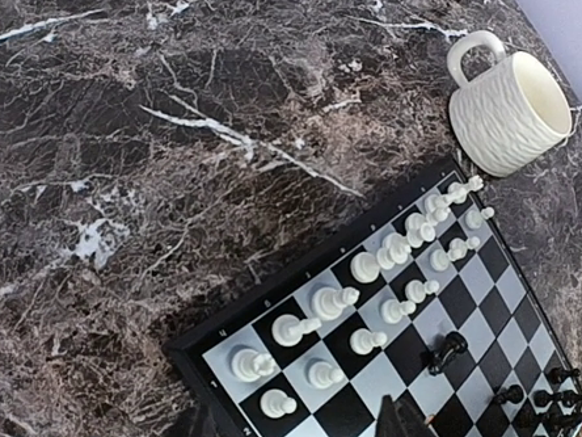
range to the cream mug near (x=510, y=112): 34.8 centimeters
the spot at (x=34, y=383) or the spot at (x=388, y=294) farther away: the spot at (x=388, y=294)
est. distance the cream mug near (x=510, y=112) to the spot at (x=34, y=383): 39.6 centimeters
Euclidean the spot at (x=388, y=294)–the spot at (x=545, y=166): 31.8 centimeters
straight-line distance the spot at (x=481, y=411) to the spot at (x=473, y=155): 22.6 centimeters
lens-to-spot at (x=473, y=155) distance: 39.3 centimeters
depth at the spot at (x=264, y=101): 32.0 centimeters
